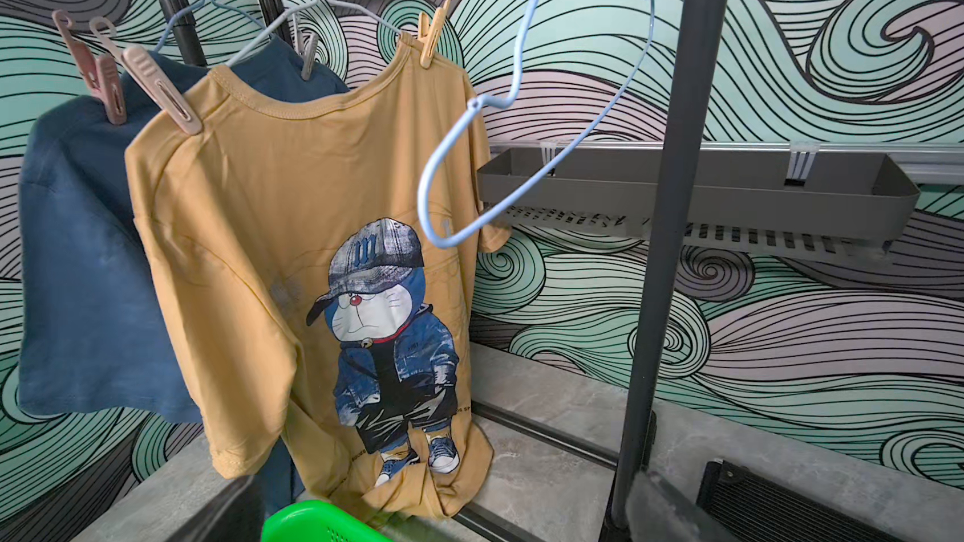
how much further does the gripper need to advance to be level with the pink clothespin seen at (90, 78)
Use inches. 10.9
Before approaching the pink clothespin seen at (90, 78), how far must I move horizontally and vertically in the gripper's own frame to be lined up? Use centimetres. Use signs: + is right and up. (-28.4, 8.3)
